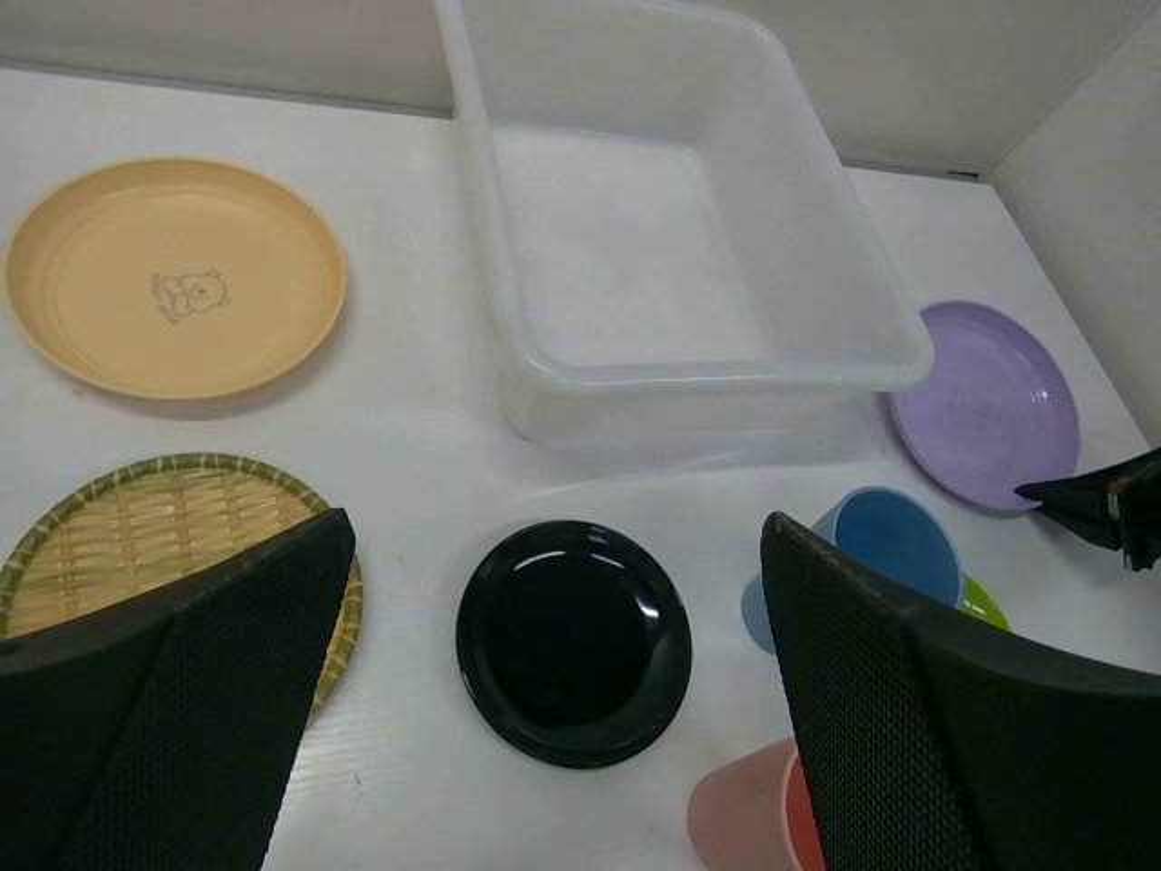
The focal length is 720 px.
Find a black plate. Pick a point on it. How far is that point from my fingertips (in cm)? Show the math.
Where the fingertips would meet: pixel (551, 522), depth ≈ 14.9 cm
Black plate: pixel (574, 648), depth ≈ 43.7 cm
Ahead = object depth - fingertip depth = 43.7 - 14.9 = 28.8 cm
Right of the fingertips ≈ 0.2 cm
Down from the fingertips ≈ 11.0 cm
Total distance = √(ahead² + right² + down²) = √(28.8² + 0.2² + 11.0²) = 30.8 cm
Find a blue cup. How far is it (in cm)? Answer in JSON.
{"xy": [877, 525], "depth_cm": 43.5}
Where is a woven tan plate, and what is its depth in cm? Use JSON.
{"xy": [164, 518], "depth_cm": 39.7}
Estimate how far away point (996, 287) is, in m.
0.779
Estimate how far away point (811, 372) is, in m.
0.446
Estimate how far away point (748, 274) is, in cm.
64.5
